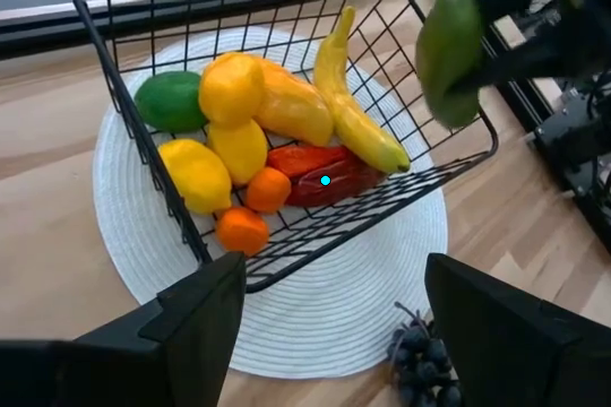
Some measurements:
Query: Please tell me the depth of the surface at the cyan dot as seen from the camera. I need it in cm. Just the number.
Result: 34.9
